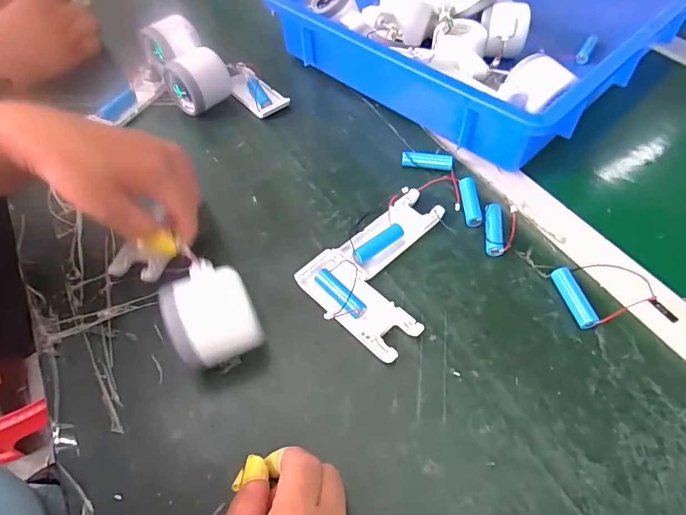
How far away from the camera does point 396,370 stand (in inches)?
12.55

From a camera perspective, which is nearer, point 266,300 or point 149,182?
point 149,182

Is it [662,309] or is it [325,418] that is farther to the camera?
[662,309]

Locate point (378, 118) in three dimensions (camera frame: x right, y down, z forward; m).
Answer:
(0.039, -0.153, 0.477)

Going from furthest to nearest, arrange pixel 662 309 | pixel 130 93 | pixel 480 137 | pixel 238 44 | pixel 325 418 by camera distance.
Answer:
1. pixel 238 44
2. pixel 130 93
3. pixel 480 137
4. pixel 662 309
5. pixel 325 418

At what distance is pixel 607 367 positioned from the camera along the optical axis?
314 mm

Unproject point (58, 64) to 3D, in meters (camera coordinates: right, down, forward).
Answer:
(-0.367, -0.248, 0.559)

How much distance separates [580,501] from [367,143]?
0.349m

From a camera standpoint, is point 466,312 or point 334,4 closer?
point 466,312

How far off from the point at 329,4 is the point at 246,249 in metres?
0.320

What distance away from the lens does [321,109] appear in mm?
497

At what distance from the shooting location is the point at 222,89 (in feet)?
1.626

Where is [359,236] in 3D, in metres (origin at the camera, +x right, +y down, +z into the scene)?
(0.015, -0.019, 0.381)

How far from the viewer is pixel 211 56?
471 mm

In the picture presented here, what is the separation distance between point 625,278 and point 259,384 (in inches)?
11.92

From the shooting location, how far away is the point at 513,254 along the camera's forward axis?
1.226 ft

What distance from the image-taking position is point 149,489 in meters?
0.275

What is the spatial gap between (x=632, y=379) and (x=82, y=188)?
40.7cm

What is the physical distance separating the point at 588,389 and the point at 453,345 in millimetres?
96

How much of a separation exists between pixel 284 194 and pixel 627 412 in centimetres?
32.6

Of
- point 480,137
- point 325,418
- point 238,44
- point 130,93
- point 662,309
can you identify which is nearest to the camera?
point 325,418

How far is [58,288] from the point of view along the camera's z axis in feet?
1.198

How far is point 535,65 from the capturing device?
0.416 meters
